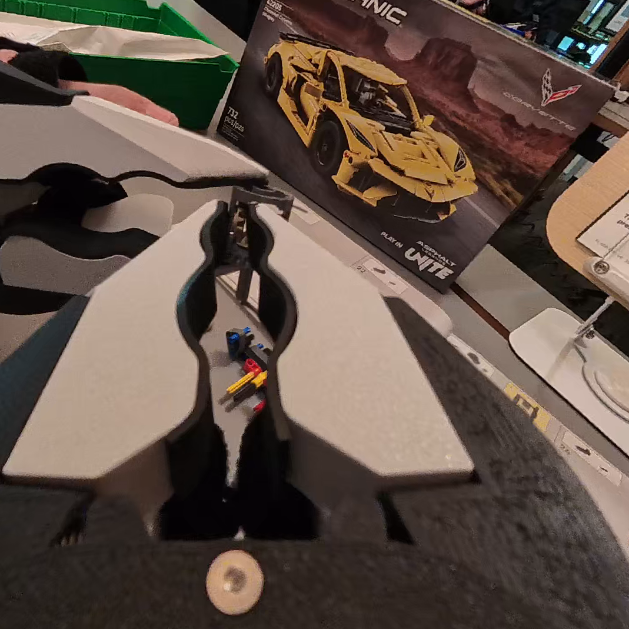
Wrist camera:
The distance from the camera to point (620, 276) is 47.4 cm.
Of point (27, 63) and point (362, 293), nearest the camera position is point (362, 293).
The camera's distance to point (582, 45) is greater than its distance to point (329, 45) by 281.6 cm.
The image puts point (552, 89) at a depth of 45.7 cm.
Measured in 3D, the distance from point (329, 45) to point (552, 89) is 23.7 cm.
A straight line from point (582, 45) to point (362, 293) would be 414.3 cm long.
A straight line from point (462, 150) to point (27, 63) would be 46.1 cm long.
